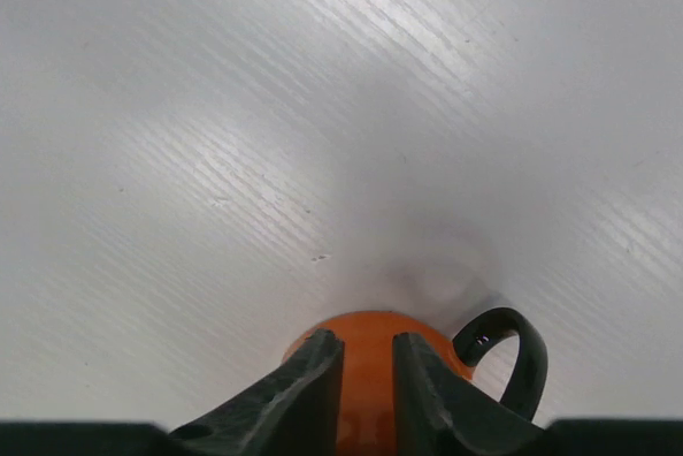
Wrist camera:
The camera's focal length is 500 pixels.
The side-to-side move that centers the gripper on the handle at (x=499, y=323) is 0.053 meters to the right.
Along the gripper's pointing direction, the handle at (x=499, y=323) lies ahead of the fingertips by 0.032 meters.
